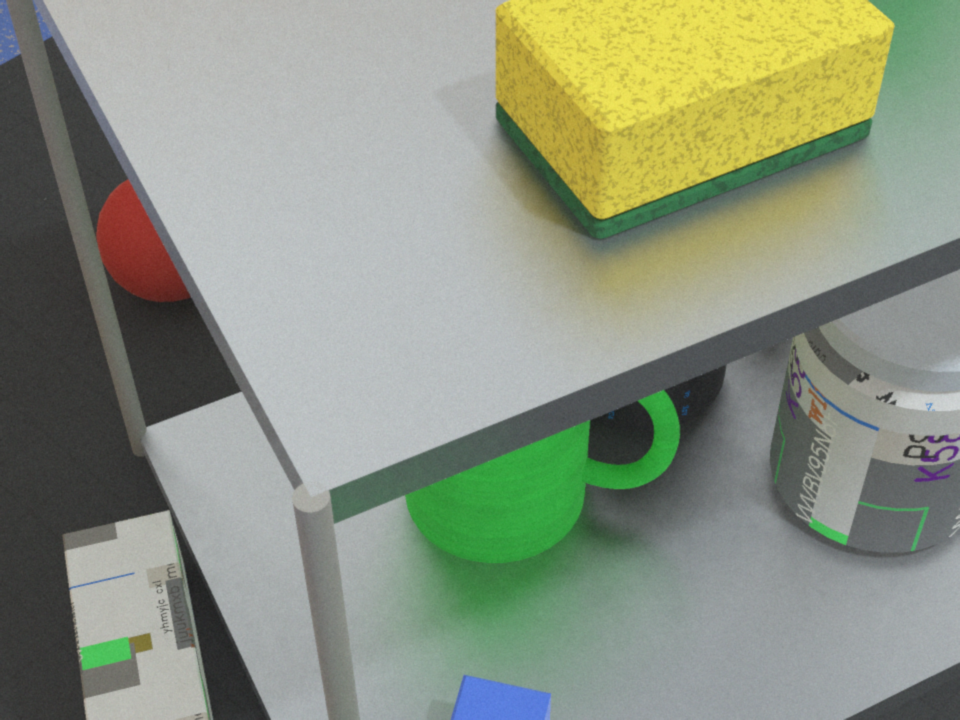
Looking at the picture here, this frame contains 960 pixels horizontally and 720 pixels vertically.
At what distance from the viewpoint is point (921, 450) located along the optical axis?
0.602m

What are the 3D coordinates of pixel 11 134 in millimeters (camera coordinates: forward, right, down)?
(861, -255, -123)

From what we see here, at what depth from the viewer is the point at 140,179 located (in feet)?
1.386

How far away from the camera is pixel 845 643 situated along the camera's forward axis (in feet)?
2.073

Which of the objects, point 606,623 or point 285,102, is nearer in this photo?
point 285,102

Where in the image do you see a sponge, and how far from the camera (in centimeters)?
(681, 94), 38.4 centimeters

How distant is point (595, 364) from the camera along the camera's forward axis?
1.239 ft

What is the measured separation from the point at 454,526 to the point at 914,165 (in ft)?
0.926

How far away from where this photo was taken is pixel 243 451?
69.9cm

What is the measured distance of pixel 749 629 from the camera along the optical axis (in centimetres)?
63.6

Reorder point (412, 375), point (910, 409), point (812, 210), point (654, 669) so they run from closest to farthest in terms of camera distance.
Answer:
point (412, 375) → point (812, 210) → point (910, 409) → point (654, 669)

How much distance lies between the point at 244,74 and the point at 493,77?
71 millimetres

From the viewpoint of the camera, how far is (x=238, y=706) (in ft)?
2.068

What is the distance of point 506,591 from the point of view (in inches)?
25.57

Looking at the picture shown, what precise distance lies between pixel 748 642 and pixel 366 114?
0.299 metres

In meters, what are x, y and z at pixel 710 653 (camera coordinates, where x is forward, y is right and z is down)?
(0.629, 0.092, 0.117)

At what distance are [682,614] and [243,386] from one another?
1.008 feet

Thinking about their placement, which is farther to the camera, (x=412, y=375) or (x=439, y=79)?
(x=439, y=79)
